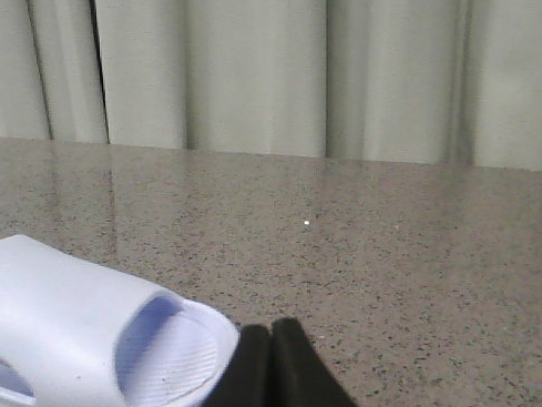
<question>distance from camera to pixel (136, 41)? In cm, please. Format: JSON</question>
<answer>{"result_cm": 62.4}</answer>
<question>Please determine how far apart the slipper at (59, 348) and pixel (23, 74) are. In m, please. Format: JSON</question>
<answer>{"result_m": 0.539}</answer>
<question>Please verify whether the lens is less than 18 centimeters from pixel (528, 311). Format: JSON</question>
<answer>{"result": false}</answer>
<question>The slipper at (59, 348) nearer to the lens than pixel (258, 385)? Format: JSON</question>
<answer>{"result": false}</answer>
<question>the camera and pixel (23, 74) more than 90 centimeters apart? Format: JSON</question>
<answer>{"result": false}</answer>
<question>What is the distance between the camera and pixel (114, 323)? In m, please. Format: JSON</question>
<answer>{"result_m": 0.224}</answer>
